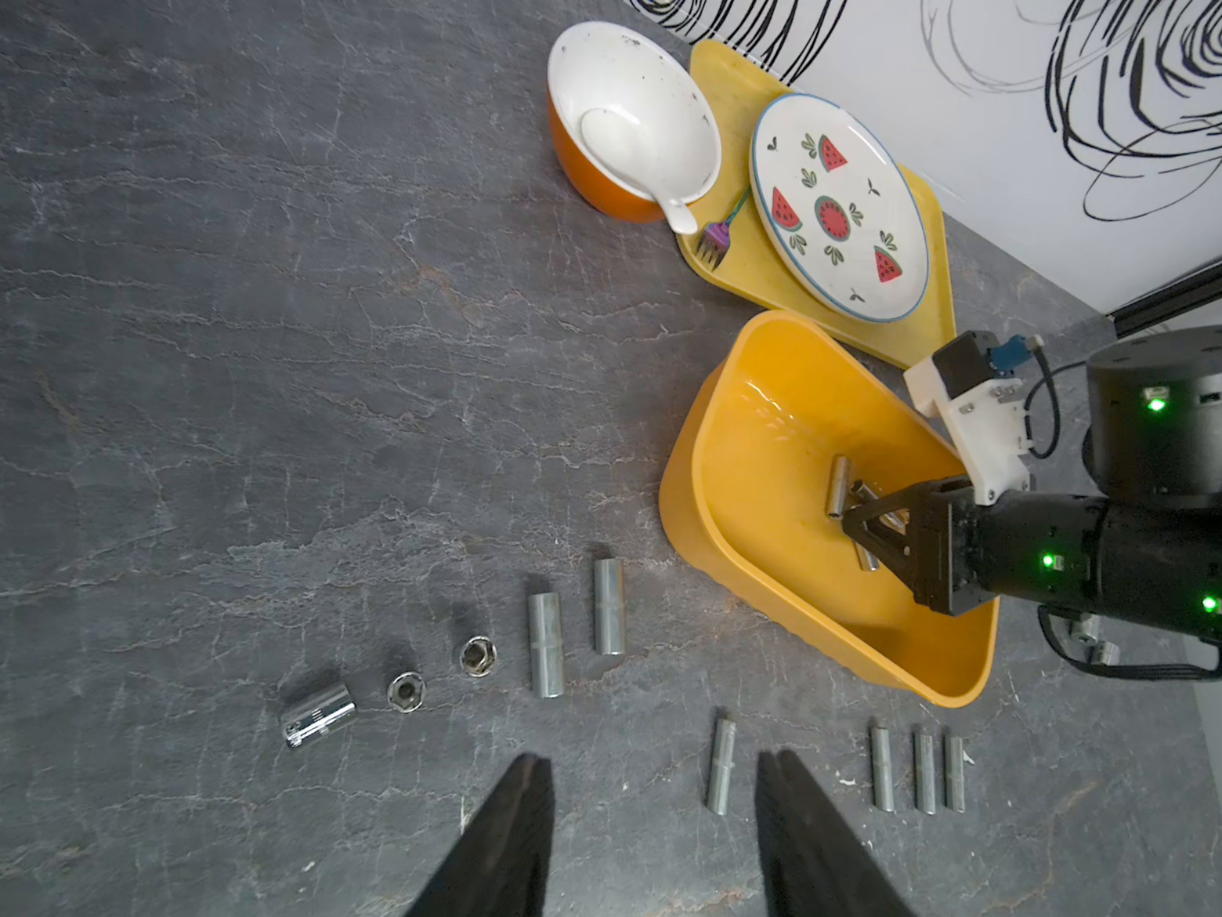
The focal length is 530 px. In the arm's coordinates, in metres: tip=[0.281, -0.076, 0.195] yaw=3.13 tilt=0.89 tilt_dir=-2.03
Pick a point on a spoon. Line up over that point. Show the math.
Spoon: pixel (613, 135)
Spot straight below the gripper: (469, 697)
Gap right in the picture ≈ 0.059 m
Gap up in the picture ≈ 0.338 m
Picture right, in the arm's axes = (cos(yaw), sin(yaw)) = (cos(3.13), sin(3.13)) = (-1.000, 0.012)
Picture up, in the arm's axes = (-sin(yaw), cos(yaw)) = (-0.012, -1.000)
Move = gap right · picture right + gap up · picture up = 0.059 · (-1.000, 0.012) + 0.338 · (-0.012, -1.000) = (-0.063, -0.337) m
Target = tip + move = (0.281, -0.076) + (-0.063, -0.337) = (0.218, -0.413) m
Length of the move = √((-0.063)² + (-0.337)²) = 0.343 m
Already lined up (within 0.02 m)? 0.343 ≥ 0.02, so no
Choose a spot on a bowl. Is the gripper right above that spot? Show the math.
Bowl: pixel (608, 67)
Spot straight below the gripper: (469, 697)
Gap right in the picture ≈ 0.043 m
Gap up in the picture ≈ 0.356 m
Picture right, in the arm's axes = (cos(yaw), sin(yaw)) = (cos(3.13), sin(3.13)) = (-1.000, 0.012)
Picture up, in the arm's axes = (-sin(yaw), cos(yaw)) = (-0.012, -1.000)
Move = gap right · picture right + gap up · picture up = 0.043 · (-1.000, 0.012) + 0.356 · (-0.012, -1.000) = (-0.047, -0.355) m
Target = tip + move = (0.281, -0.076) + (-0.047, -0.355) = (0.234, -0.431) m
Length of the move = √((-0.047)² + (-0.355)²) = 0.358 m
Lined up (within 0.02 m)? 0.358 ≥ 0.02, so no
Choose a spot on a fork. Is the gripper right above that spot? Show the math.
Fork: pixel (713, 246)
Spot straight below the gripper: (469, 697)
Gap right in the picture ≈ 0.144 m
Gap up in the picture ≈ 0.289 m
Picture right, in the arm's axes = (cos(yaw), sin(yaw)) = (cos(3.13), sin(3.13)) = (-1.000, 0.012)
Picture up, in the arm's axes = (-sin(yaw), cos(yaw)) = (-0.012, -1.000)
Move = gap right · picture right + gap up · picture up = 0.144 · (-1.000, 0.012) + 0.289 · (-0.012, -1.000) = (-0.147, -0.287) m
Target = tip + move = (0.281, -0.076) + (-0.147, -0.287) = (0.134, -0.363) m
Length of the move = √((-0.147)² + (-0.287)²) = 0.322 m
Lined up (within 0.02 m)? 0.322 ≥ 0.02, so no
